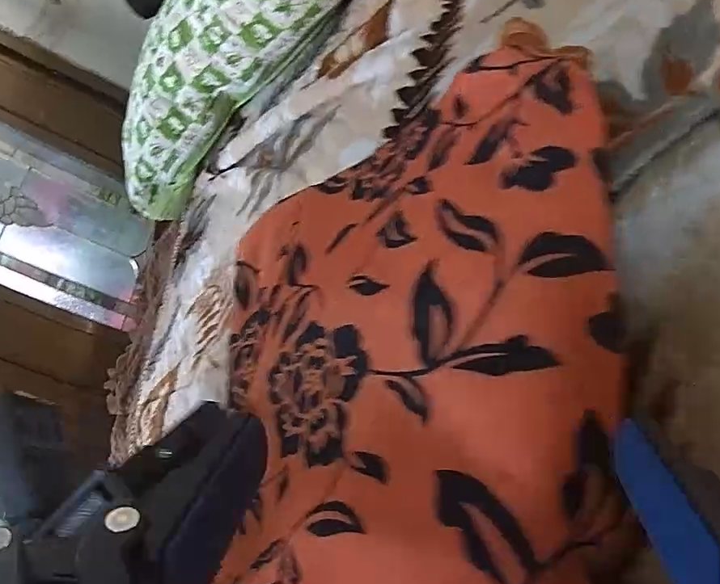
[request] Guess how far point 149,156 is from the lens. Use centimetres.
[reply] 64.1 cm
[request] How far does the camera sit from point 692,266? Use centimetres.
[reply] 13.7 cm
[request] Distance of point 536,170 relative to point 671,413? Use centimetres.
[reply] 9.4 cm
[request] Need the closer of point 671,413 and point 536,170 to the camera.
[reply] point 671,413
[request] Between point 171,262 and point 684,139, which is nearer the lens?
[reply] point 684,139
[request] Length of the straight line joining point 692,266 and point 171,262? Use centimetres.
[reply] 71.4 cm
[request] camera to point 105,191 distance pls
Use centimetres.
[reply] 110.8 cm
